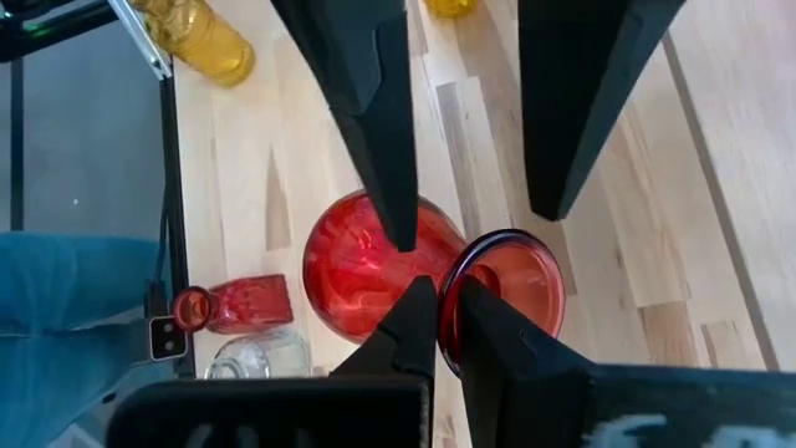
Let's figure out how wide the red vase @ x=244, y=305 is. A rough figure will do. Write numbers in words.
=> Five centimetres
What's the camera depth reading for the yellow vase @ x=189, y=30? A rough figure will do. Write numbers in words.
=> Thirty-nine centimetres
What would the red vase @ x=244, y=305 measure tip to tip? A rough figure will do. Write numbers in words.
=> Eleven centimetres
